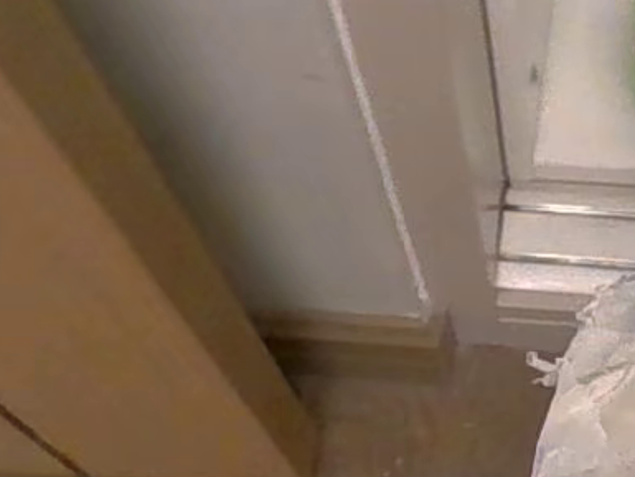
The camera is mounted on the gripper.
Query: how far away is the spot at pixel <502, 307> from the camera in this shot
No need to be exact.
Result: Somewhere near 0.76 metres.
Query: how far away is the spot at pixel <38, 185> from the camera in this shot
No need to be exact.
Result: Somewhere near 0.43 metres.
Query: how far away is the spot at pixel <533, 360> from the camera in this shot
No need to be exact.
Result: Somewhere near 0.77 metres.
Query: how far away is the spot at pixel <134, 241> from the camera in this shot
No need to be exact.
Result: Somewhere near 0.47 metres.
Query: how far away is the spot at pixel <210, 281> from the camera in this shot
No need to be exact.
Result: Somewhere near 0.55 metres.
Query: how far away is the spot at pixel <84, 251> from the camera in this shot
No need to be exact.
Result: Somewhere near 0.48 metres.
